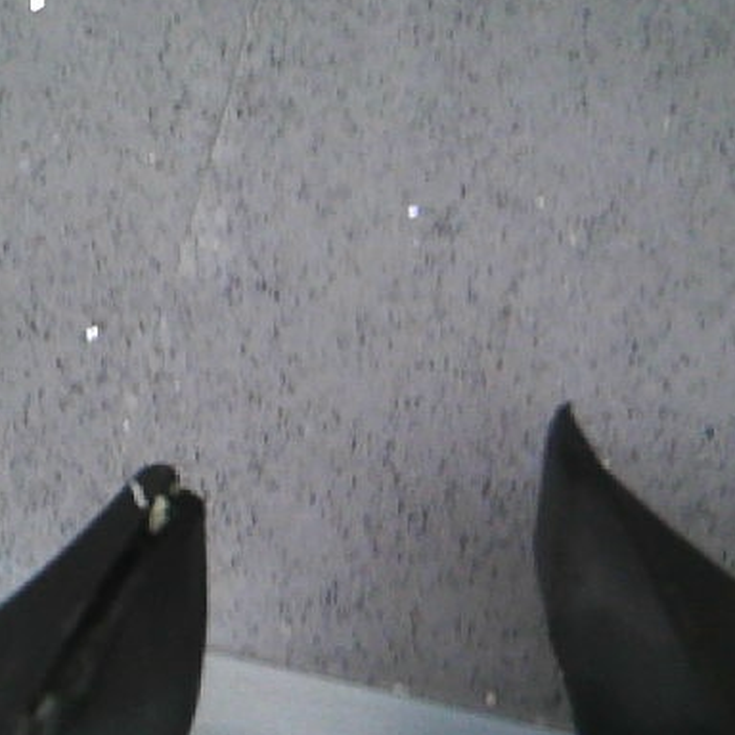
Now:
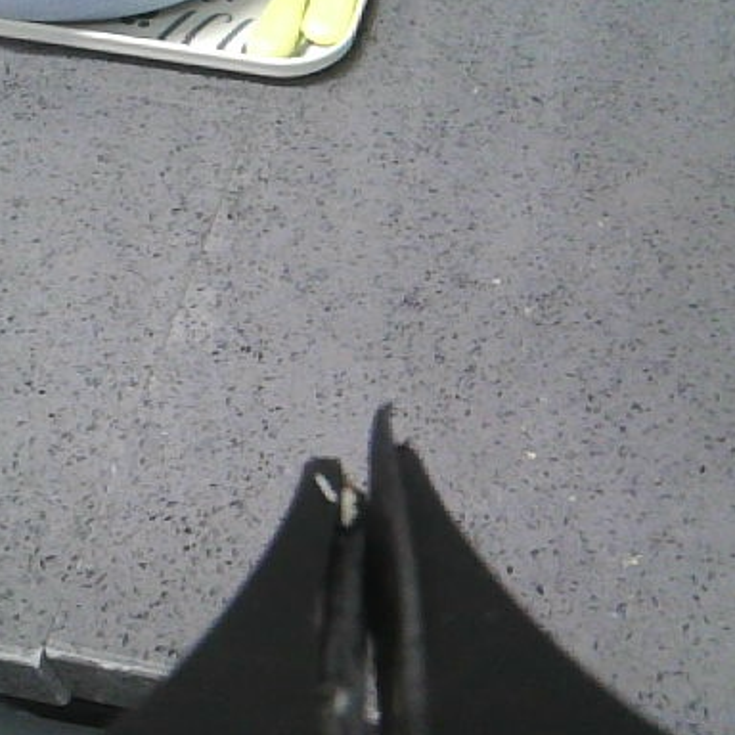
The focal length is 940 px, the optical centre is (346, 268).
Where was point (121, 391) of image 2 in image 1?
[130, 335]
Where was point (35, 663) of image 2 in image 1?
hidden
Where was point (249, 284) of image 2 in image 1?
[263, 203]
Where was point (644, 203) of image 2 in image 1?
[719, 93]
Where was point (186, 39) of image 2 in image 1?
out of view
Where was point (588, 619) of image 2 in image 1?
hidden
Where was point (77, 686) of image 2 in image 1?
hidden
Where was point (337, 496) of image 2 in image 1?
on the gripper
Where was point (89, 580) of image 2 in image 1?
hidden
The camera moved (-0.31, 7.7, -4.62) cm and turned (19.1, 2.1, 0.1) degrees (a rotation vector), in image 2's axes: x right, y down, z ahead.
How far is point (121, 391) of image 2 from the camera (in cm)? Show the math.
Same point in image 1: (130, 335)
Lens distortion: small
Without the rotation = (130, 335) rotated by (-19.1, -2.1, -0.1) degrees = (73, 673)
Parallax in y = 673 − 391 = 282 px
Pixels from centre = 673 − 268 = 405 px
Depth = (focal length × move down − pixels from centre × move ahead) / parallax = (940 × 7.7 − 405 × (-4.62)) / 282 = (7238 − (-1871.1)) / 282 = 9109.1 / 282 = 32.3 cm
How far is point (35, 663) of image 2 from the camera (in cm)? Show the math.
Same point in image 1: hidden, so can't triangulate
Estimated depth ≈ 26.4 cm
